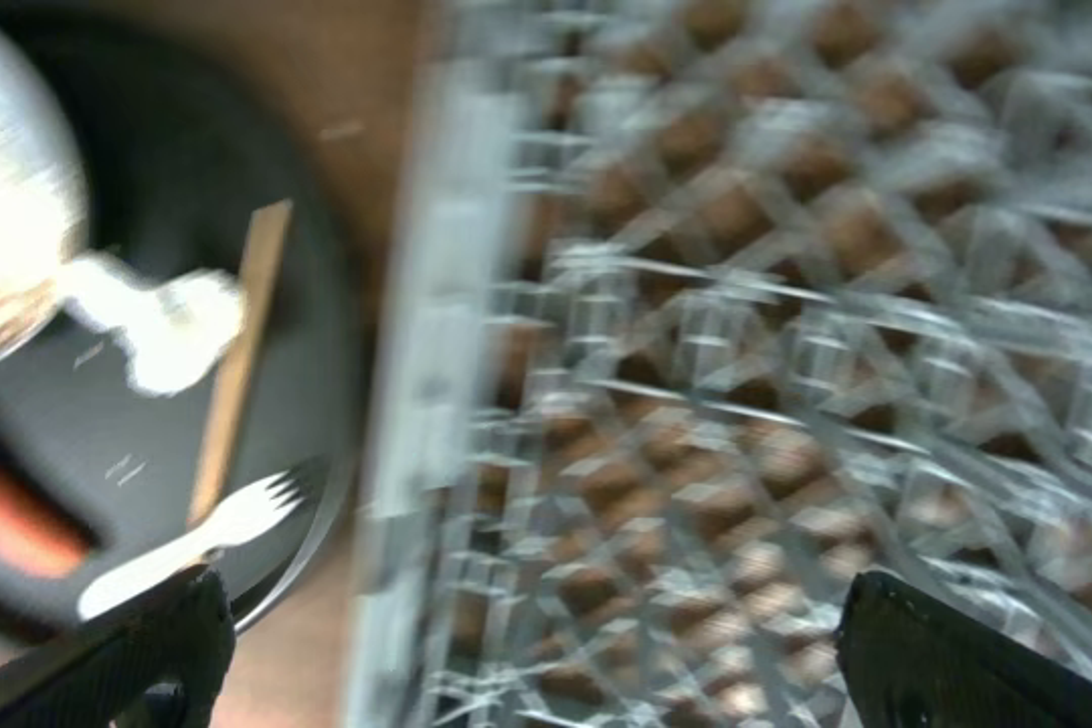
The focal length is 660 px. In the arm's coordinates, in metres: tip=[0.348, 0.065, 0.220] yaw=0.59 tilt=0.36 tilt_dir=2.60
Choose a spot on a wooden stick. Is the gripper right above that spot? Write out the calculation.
Wooden stick: at (265, 239)
Going straight down, the gripper lands at: (611, 388)
Offset right in the image ≈ -0.178 m
Offset up in the image ≈ 0.071 m
Image right, in the arm's axes = (cos(yaw), sin(yaw)) = (cos(0.59), sin(0.59)) = (0.831, 0.556)
Image up, in the arm's axes = (-sin(yaw), cos(yaw)) = (-0.556, 0.831)
Move = offset right × image right + offset up × image up = -0.178 × (0.831, 0.556) + 0.071 × (-0.556, 0.831) = (-0.187, -0.040) m
Target = tip + move = (0.348, 0.065) + (-0.187, -0.040) = (0.161, 0.025) m
Length of the move = √((-0.187)² + (-0.040)²) = 0.191 m
Lined up (within 0.02 m)? 0.191 ≥ 0.02, so no
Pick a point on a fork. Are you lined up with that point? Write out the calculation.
Fork: at (265, 502)
Going straight down, the gripper lands at: (611, 388)
Offset right in the image ≈ -0.185 m
Offset up in the image ≈ -0.069 m
Image right, in the arm's axes = (cos(yaw), sin(yaw)) = (cos(0.59), sin(0.59)) = (0.831, 0.556)
Image up, in the arm's axes = (-sin(yaw), cos(yaw)) = (-0.556, 0.831)
Move = offset right × image right + offset up × image up = -0.185 × (0.831, 0.556) + (-0.069) × (-0.556, 0.831) = (-0.115, -0.160) m
Target = tip + move = (0.348, 0.065) + (-0.115, -0.160) = (0.233, -0.095) m
Length of the move = √((-0.115)² + (-0.160)²) = 0.197 m
Lined up (within 0.02 m)? 0.197 ≥ 0.02, so no
